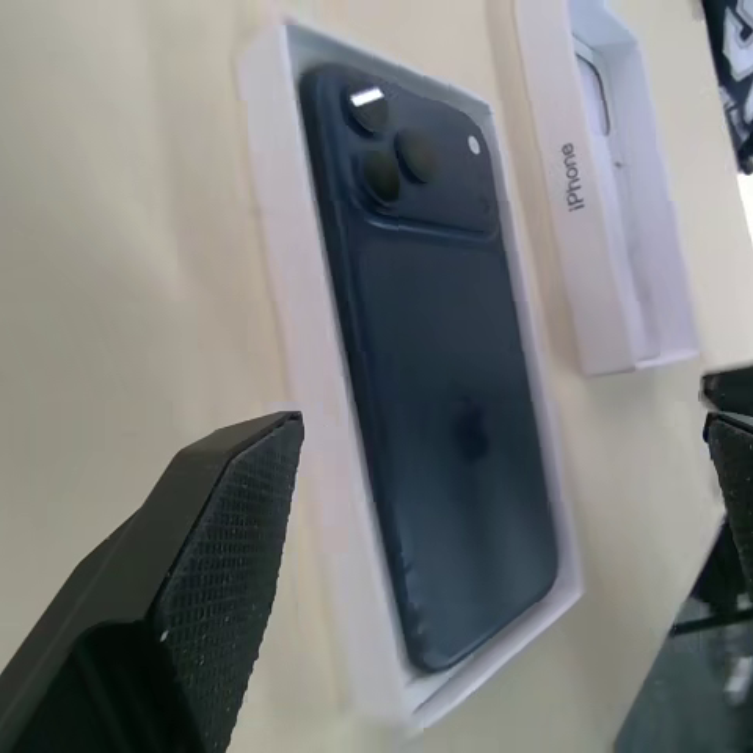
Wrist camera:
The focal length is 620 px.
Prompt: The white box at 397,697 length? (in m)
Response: That's around 0.176 metres.

